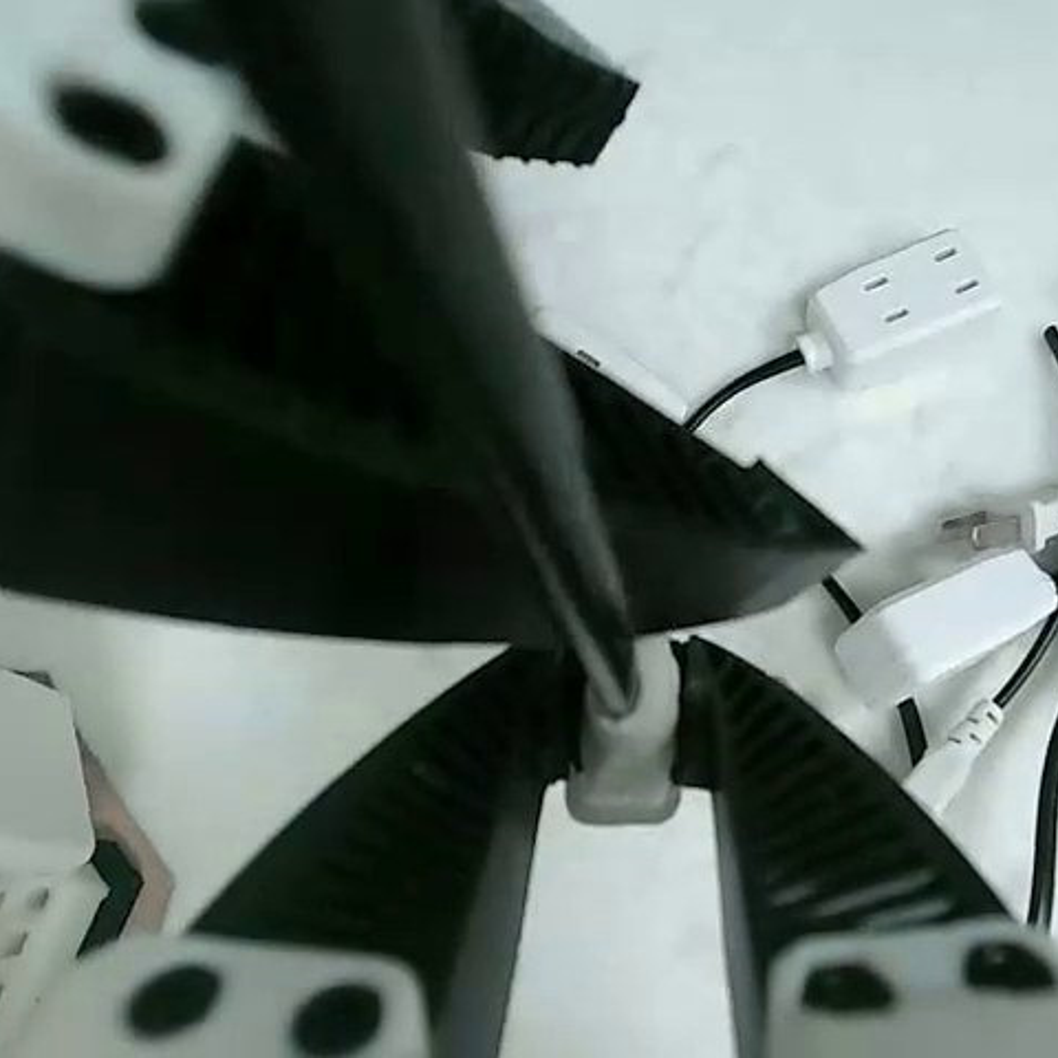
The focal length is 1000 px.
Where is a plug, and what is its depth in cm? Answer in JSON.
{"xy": [622, 774], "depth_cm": 12.4}
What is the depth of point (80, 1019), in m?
0.07
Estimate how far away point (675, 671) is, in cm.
12.2
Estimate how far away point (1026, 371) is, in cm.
29.8
